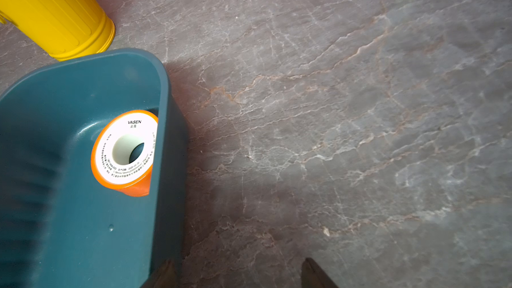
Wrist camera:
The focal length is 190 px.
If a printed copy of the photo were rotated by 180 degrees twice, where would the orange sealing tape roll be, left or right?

left

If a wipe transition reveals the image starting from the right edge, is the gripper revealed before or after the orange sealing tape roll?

before

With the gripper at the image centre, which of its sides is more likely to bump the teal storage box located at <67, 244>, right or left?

left

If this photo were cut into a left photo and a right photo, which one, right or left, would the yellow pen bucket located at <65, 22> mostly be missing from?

right

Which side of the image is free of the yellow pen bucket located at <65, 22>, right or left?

right

